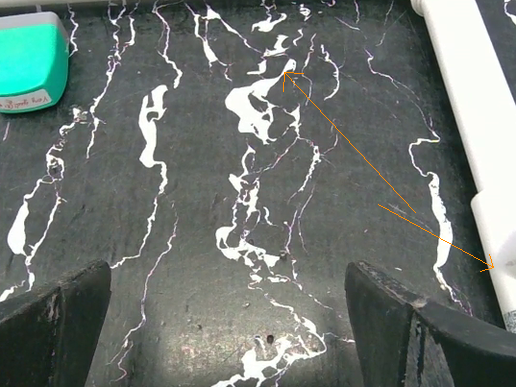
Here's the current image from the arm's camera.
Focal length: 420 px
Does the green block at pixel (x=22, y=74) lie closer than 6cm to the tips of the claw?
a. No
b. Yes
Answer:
a
